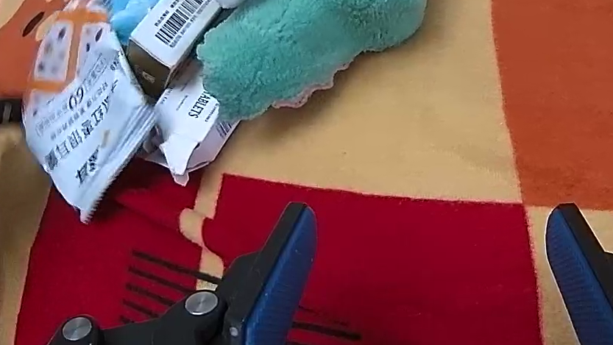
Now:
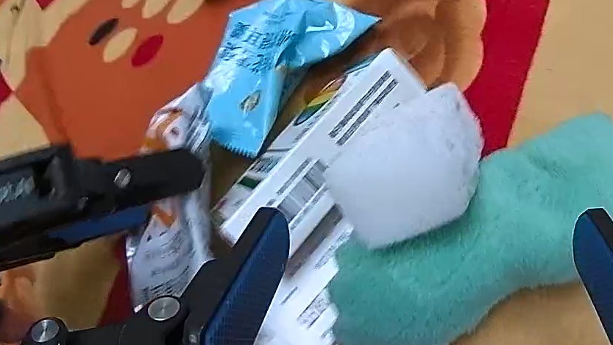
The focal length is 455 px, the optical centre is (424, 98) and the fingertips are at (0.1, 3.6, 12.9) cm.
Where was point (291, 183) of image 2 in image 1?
[175, 7]
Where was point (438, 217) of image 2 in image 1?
out of view
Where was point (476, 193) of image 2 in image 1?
out of view
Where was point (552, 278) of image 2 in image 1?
[383, 29]
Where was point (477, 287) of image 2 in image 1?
[305, 21]
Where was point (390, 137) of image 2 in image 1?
out of view
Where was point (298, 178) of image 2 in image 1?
out of view
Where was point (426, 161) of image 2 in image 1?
out of view
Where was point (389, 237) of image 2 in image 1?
out of view
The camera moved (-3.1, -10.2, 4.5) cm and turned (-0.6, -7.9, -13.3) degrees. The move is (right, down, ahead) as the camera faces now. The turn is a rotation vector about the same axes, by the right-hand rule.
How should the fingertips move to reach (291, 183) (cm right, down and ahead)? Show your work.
Match in image 1: (175, 7)
Lens distortion: too large to triangulate
Depth ≈ 16.3 cm
Right of the camera ≈ -5.0 cm
Down from the camera ≈ 3.2 cm
From the fingertips = (right, down, depth) - fingertips = (-5.0, 3.2, 16.3) - (0.1, 3.6, 12.9) = (-5.1, -0.4, 3.4) cm
Between the fingers? no
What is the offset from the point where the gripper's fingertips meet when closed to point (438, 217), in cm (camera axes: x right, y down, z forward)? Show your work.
Match in image 1: out of view, so can't triangulate
Depth ≈ 13.3 cm
Right of the camera = (x - centre x) * depth / focal length = (438 - 424) * 13.3 / 455 = 0.4 cm
Down from the camera = (y - centre y) * depth / focal length = (217 - 98) * 13.3 / 455 = 3.5 cm
From the fingertips = (right, down, depth) - fingertips = (0.4, 3.5, 13.3) - (0.1, 3.6, 12.9) = (0.3, -0.1, 0.4) cm
Between the fingers? yes
